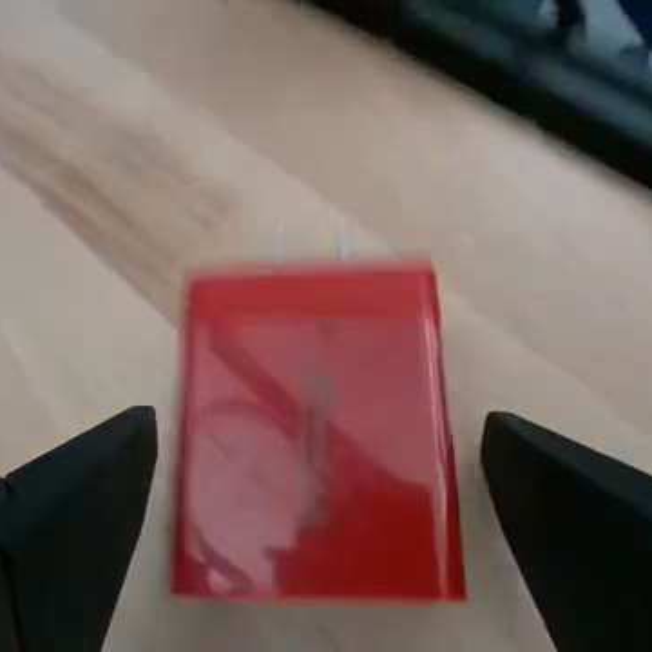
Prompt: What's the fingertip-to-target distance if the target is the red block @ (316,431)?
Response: 0.018 metres

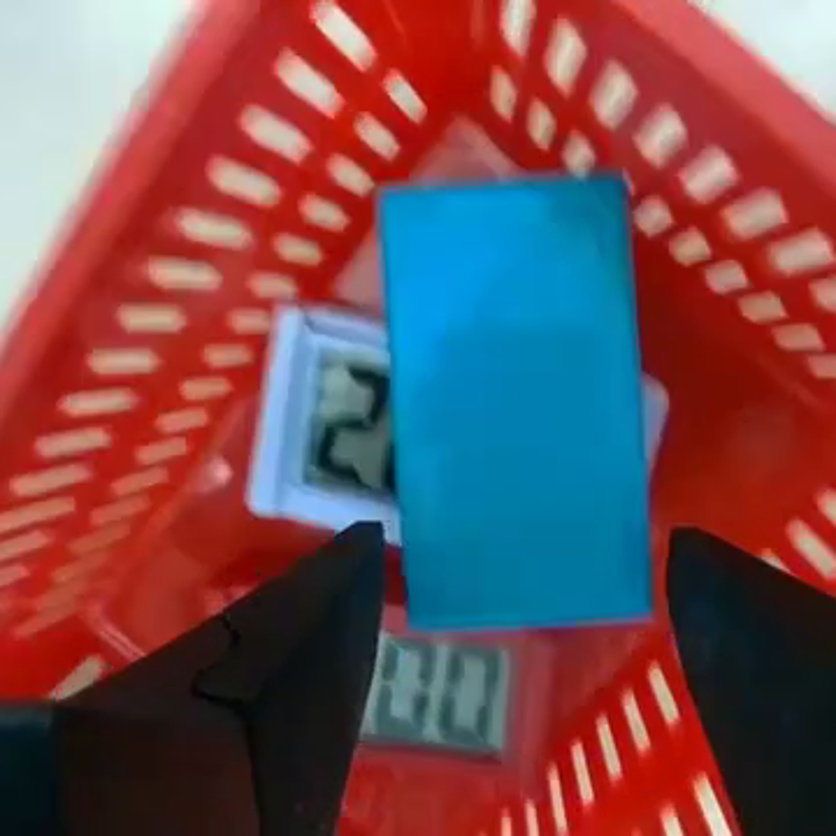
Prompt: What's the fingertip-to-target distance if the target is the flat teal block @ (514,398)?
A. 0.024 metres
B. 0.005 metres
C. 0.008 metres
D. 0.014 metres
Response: A

